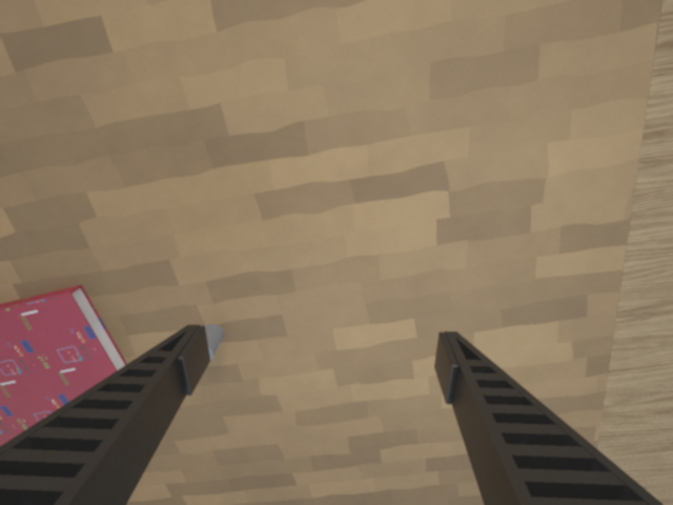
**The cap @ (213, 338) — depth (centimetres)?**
28.7 cm

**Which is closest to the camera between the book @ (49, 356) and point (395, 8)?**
point (395, 8)

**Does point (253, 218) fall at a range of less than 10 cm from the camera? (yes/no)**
no

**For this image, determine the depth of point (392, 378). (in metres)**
0.320 m

